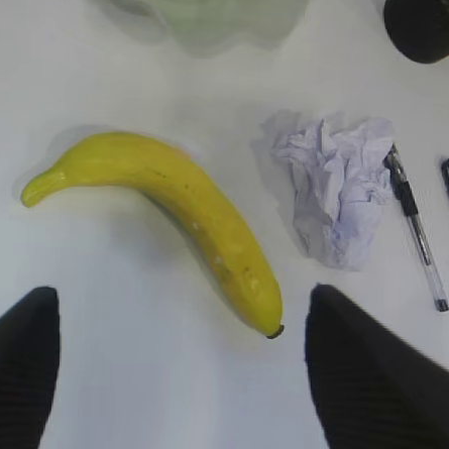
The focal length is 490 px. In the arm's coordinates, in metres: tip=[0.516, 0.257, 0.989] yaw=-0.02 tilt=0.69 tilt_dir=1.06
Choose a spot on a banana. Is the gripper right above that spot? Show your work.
Banana: pixel (185, 212)
Going straight down, the gripper lands at: (56, 312)
Gap right in the picture ≈ 0.074 m
Gap up in the picture ≈ 0.063 m
Picture right, in the arm's axes = (cos(yaw), sin(yaw)) = (cos(-0.02), sin(-0.02)) = (1.000, -0.020)
Picture up, in the arm's axes = (-sin(yaw), cos(yaw)) = (0.020, 1.000)
Move = gap right · picture right + gap up · picture up = 0.074 · (1.000, -0.020) + 0.063 · (0.020, 1.000) = (0.075, 0.062) m
New position = tip + move = (0.516, 0.257) + (0.075, 0.062) = (0.591, 0.319) m
Length of the move = √(0.075² + 0.062²) = 0.097 m
Lined up (within 0.02 m)? 0.097 ≥ 0.02, so no
